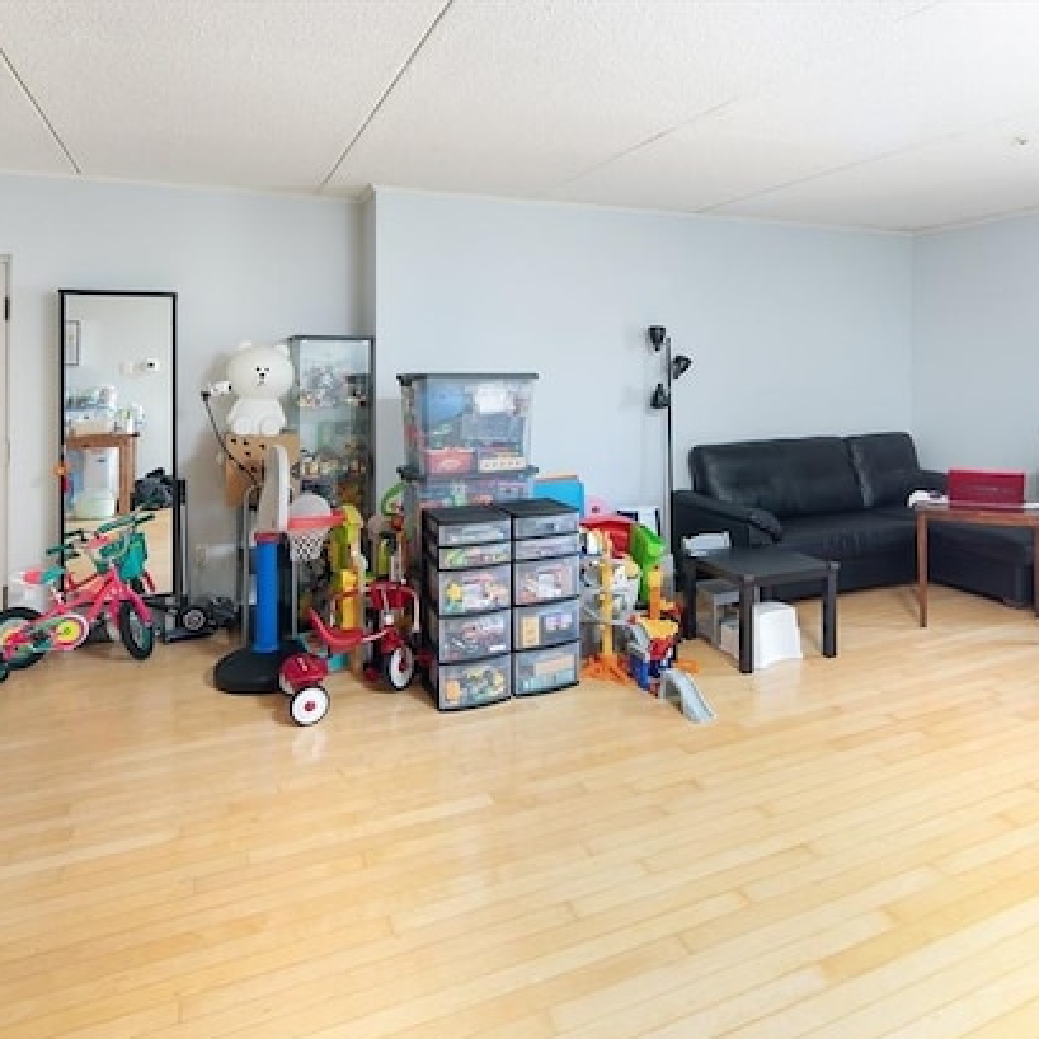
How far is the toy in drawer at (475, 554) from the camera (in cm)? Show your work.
Edge pixels: (430, 558), (511, 554)
Real size ≈ 33.1 cm
Apparent size = √((511 − 430)² + (558 − 554)²) = 81 px
Focal length ≈ 880 px
Distance from the camera = focal length × real size / apparent size = 880 × 33.1 / 81 = 359.6 cm
